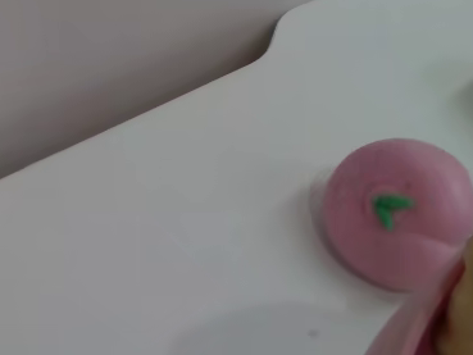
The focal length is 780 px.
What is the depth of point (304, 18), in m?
0.49
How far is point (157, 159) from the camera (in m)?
0.38
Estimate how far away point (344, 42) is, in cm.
47.4
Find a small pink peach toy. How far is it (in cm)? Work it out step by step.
Position in the image: (401, 213)
Endpoints: (345, 263), (452, 156)
Size in the image = sqrt((452 - 345)**2 + (263 - 156)**2) = 151 px
Real size ~ 6.5 cm
Distance = focal length * real size / size in the image = 780 * 6.5 / 151 = 33.6 cm
